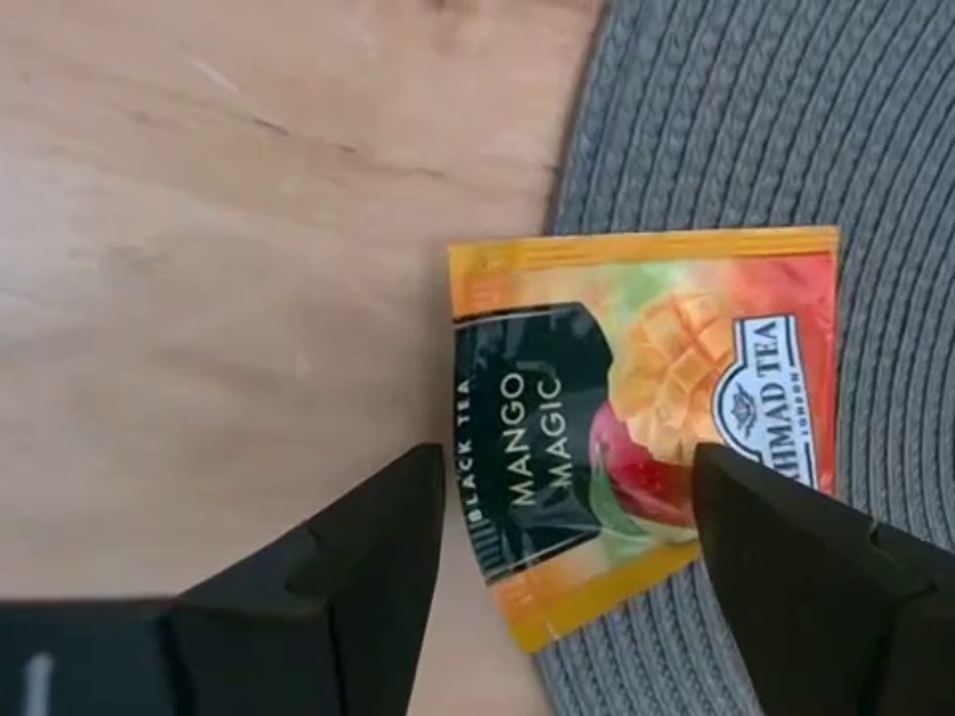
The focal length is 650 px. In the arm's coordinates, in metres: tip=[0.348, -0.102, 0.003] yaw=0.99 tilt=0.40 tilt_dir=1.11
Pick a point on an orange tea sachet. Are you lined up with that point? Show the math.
Orange tea sachet: at (647, 339)
Spot straight below the gripper: (572, 476)
Gap right in the picture ≈ 0.012 m
Gap up in the picture ≈ 0.023 m
Picture right, in the arm's axes = (cos(yaw), sin(yaw)) = (cos(0.99), sin(0.99)) = (0.549, 0.836)
Picture up, in the arm's axes = (-sin(yaw), cos(yaw)) = (-0.836, 0.549)
Move = gap right × picture right + gap up × picture up = 0.012 × (0.549, 0.836) + 0.023 × (-0.836, 0.549) = (-0.013, 0.023) m
Target = tip + move = (0.348, -0.102) + (-0.013, 0.023) = (0.335, -0.079) m
Length of the move = √((-0.013)² + 0.023²) = 0.026 m
Lined up (within 0.02 m)? 0.026 ≥ 0.02, so no
